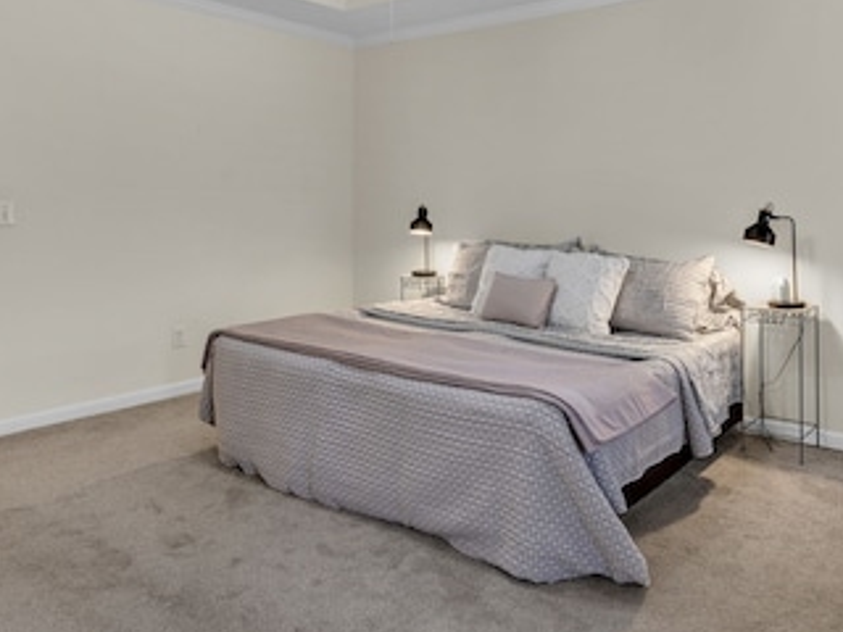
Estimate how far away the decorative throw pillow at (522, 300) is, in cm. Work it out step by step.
Edge pixels: (485, 294), (552, 305)
Actual span ≈ 33.5 cm
Span in pixels = √((552 − 485)² + (305 − 294)²) = 68 px
Focal length ≈ 790 px
Distance from the camera = focal length × actual span ÷ span in pixels = 790 × 33.5 ÷ 68 = 389.2 cm
